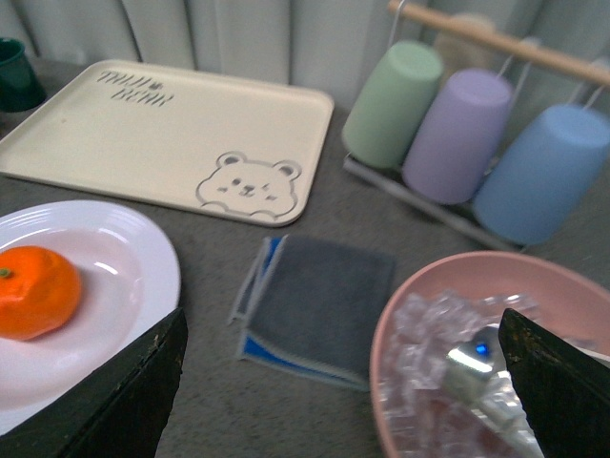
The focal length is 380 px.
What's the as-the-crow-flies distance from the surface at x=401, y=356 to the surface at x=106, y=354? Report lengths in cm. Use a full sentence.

The distance of the surface at x=401, y=356 from the surface at x=106, y=354 is about 24 centimetres.

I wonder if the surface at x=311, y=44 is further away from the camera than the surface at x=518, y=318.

Yep

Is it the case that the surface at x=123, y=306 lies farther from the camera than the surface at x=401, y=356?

Yep

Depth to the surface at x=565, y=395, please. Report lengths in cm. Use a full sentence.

In camera coordinates, the surface at x=565, y=395 has a depth of 8 centimetres.

